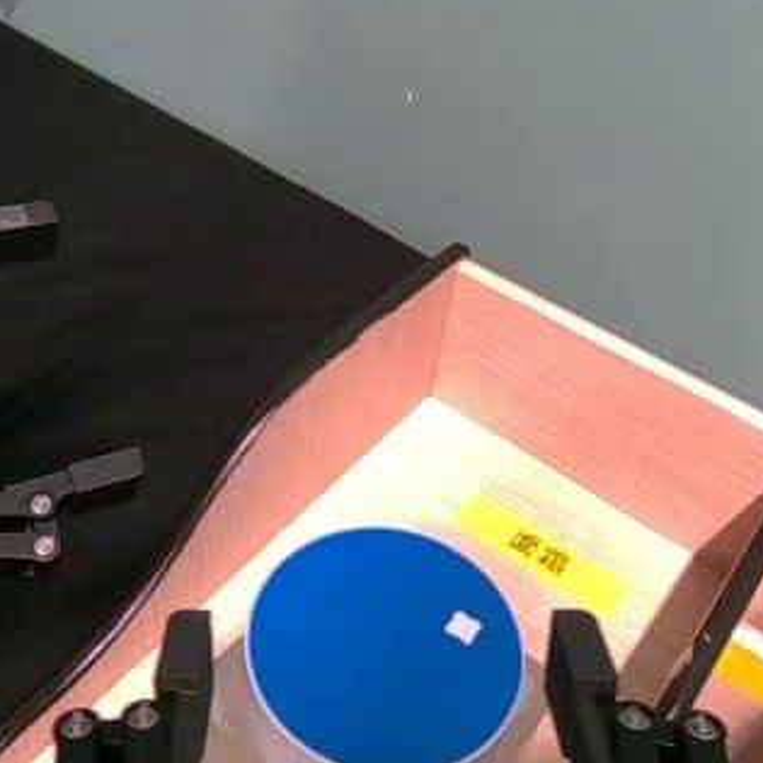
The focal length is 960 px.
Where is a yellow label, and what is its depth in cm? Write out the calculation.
Position in the image: (492, 521)
Edges: (465, 506), (619, 603)
Size in the image = √((619 − 465)² + (603 − 506)²) = 182 px
Actual size ≈ 4.9 cm
Depth = focal length × actual size ÷ size in the image = 960 × 4.9 ÷ 182 = 25.8 cm
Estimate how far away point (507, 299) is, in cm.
26.8
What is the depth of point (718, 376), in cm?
43.5
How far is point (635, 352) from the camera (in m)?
0.255
